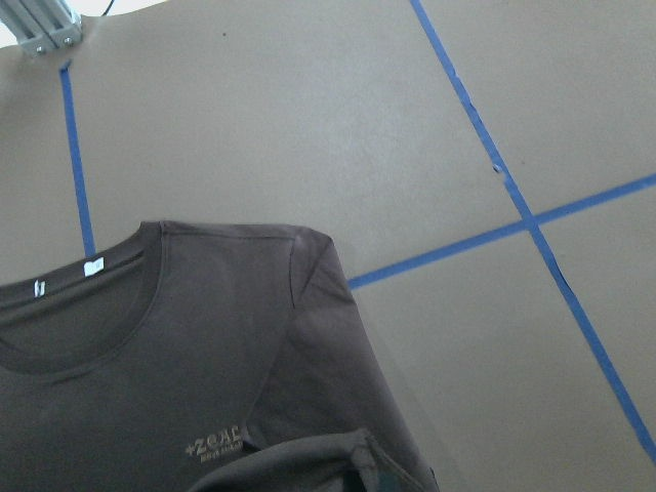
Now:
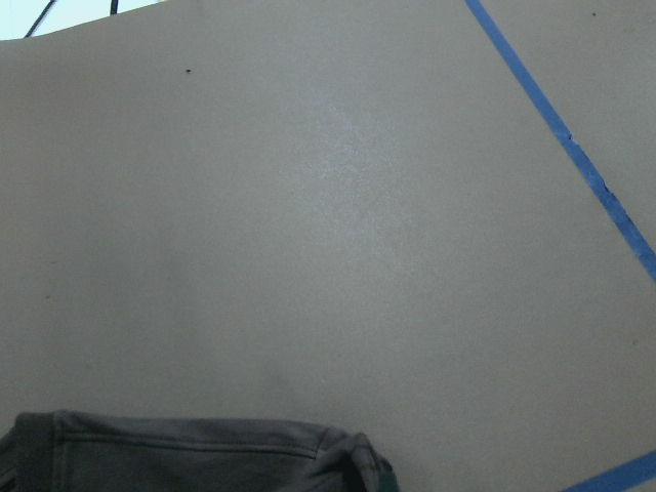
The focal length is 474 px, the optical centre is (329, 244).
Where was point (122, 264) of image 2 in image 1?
[188, 148]
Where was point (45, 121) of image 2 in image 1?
[137, 66]
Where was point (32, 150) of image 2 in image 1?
[130, 84]
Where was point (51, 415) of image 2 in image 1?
[155, 223]
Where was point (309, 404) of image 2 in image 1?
[292, 217]
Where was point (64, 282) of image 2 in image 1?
[156, 157]
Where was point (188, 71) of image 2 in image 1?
[224, 34]
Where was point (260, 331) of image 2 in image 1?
[266, 182]
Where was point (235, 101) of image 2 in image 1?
[252, 53]
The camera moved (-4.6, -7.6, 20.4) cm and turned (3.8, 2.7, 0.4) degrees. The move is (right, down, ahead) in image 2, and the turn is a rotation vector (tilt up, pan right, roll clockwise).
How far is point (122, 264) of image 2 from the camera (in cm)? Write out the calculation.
In image 1: (188, 148)
Lens distortion: small
With the camera's turn undone = (188, 148) rotated by (-3.8, -2.7, -0.4) degrees = (164, 180)
Disparity in y = 180 - 264 = -84 px
Pixels from centre = 180 - 244 = -64 px
Depth = (focal length * move down - pixels from centre * move ahead) / disparity = (474 * (-7.6) - (-64) * 20.4) / (-84) = (-3602.4 - (-1305.6)) / (-84) = -2296.8 / (-84) = 27.3 cm
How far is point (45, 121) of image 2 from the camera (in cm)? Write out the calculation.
In image 1: (137, 66)
Lens distortion: small
With the camera's turn undone = (137, 66) rotated by (-3.8, -2.7, -0.4) degrees = (114, 99)
Disparity in x = 114 - 45 = 69 px
Pixels from centre = 114 - 329 = -215 px
Depth = (focal length * move right - pixels from centre * move ahead) / disparity = (474 * (-4.6) - (-215) * 20.4) / 69 = (-2180.4 - (-4386)) / 69 = 2205.6 / 69 = 32.0 cm
